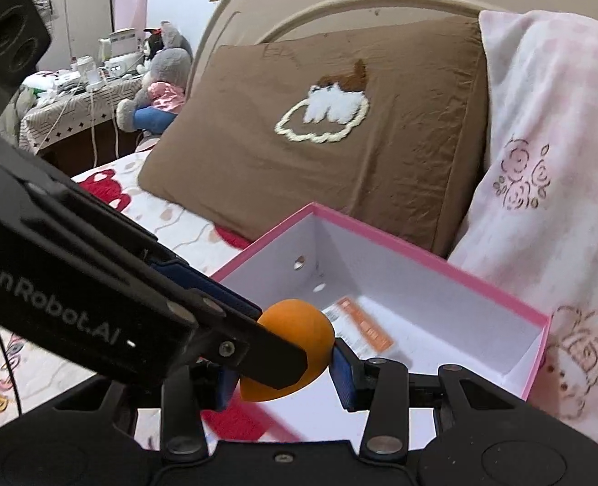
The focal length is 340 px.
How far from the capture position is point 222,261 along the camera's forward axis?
0.476 meters

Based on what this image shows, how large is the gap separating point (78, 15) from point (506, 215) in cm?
287.0

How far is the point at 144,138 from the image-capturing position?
1.081m

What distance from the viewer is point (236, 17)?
66.5 centimetres

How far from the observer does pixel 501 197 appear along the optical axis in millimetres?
288

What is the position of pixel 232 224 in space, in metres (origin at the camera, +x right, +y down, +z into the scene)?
(-0.101, -0.029, 0.513)

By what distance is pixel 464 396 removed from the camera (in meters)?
0.071

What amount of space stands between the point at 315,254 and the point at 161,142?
42.8 cm

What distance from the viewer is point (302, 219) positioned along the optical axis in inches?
14.96

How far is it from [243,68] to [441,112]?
0.411 metres

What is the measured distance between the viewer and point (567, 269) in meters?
0.230

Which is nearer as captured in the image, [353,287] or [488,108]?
[488,108]

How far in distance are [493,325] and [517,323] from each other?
2.8 cm

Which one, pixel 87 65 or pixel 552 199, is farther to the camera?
pixel 87 65

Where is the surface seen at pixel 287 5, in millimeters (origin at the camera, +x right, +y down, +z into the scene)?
(-17, -450, 534)

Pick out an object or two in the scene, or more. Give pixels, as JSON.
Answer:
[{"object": "ball", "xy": [302, 328]}]

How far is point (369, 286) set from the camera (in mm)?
391

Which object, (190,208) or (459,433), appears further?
(190,208)
